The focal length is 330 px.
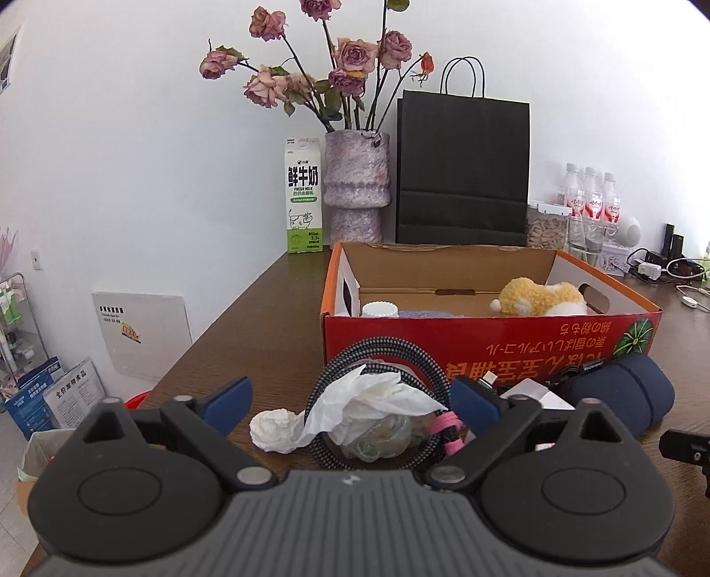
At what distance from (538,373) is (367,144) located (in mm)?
482

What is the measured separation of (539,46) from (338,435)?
2.860ft

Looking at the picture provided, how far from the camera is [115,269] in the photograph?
0.85 meters

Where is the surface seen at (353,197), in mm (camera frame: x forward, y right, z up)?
(592, 2, 184)

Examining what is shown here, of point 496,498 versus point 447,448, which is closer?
point 496,498

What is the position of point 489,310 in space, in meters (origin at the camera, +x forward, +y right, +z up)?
(0.396, 0.173, -0.017)

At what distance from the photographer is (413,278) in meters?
0.45

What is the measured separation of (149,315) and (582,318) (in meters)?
1.05

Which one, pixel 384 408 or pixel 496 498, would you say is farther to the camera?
pixel 384 408

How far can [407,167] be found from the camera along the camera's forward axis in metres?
0.57

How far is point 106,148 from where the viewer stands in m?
0.71

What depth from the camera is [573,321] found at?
21.7 cm

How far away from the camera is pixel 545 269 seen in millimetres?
436

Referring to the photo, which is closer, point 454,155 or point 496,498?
point 496,498

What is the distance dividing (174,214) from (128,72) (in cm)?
47.8

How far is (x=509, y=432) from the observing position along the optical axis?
0.07m

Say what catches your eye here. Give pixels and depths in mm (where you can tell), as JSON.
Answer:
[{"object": "coiled braided cable", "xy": [426, 364]}, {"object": "black bag", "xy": [462, 173], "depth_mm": 568}, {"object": "white-capped bottle", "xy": [380, 310]}, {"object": "white wad", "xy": [273, 428], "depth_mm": 194}, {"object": "milk carton", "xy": [304, 195], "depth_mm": 626}, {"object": "clear plastic wrapper", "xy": [382, 437]}]

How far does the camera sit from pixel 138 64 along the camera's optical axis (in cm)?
60.5
